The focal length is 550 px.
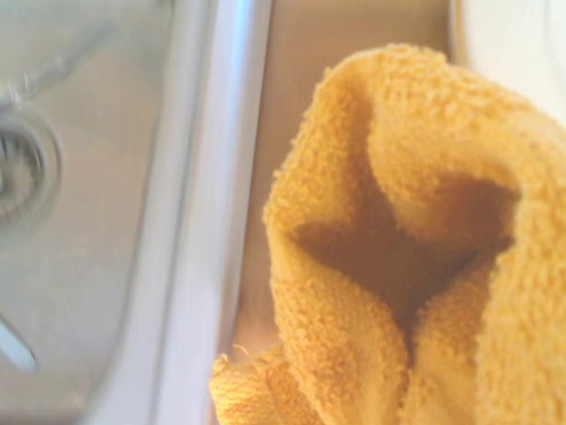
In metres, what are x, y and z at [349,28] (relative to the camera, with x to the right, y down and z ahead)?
(0.031, -0.086, 0.259)

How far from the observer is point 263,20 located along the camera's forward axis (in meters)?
0.254

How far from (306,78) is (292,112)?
0.059 ft

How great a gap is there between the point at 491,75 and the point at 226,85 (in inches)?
4.50

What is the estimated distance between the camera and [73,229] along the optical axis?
23.2cm

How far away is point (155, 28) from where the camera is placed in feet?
0.824

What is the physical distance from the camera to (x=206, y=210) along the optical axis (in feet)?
0.736

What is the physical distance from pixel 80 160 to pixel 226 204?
0.218 ft

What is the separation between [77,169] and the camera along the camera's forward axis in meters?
0.238

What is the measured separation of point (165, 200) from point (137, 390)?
0.074m

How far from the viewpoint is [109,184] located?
0.236 meters

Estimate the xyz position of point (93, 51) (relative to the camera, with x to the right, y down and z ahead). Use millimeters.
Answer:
(-84, -72, 250)

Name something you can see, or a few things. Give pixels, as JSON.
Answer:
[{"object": "yellow towel", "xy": [417, 268]}]

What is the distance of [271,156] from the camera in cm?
24.3

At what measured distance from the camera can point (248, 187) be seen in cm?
23.9
